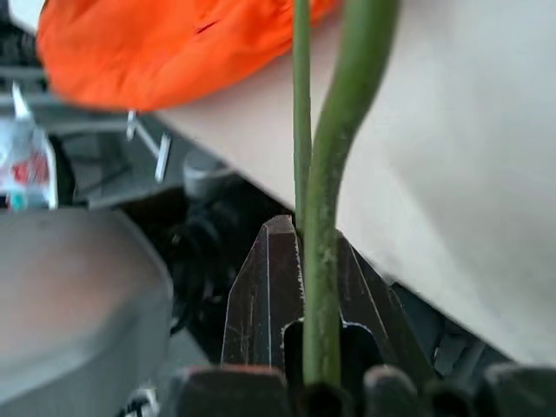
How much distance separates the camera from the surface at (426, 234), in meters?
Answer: 0.153m, roughly.
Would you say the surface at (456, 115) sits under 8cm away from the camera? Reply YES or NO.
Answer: NO
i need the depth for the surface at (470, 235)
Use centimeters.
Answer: The camera is 14.3cm from the surface at (470, 235).
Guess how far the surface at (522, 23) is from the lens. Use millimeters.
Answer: That's 120mm.
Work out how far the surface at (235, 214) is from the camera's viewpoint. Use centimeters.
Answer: Close to 40.1cm.
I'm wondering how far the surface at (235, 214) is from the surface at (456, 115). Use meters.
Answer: I get 0.291m.
